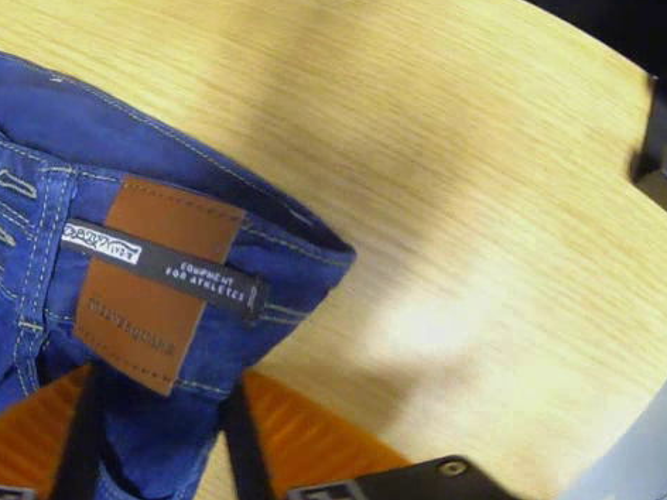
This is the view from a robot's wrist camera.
Q: the surface at (520, 168) vs the surface at (150, 461), which is further away
A: The surface at (520, 168).
Q: Range to the surface at (353, 69)? (Unit: millimeters)
A: 153 mm.
Q: Distance of the surface at (353, 69) relative to the surface at (520, 168)? (Unit: millimeters)
A: 73 mm.
Q: Does the gap between the lens and the surface at (201, 140) exceed 230 mm?
A: No.
Q: Tell me how far into the scene the surface at (170, 113) sits, measured from the camera. (Unit: millimeters)
A: 151 mm.
Q: How far is the surface at (413, 149) to the surface at (485, 140)? (Unit: millimeters)
A: 28 mm.
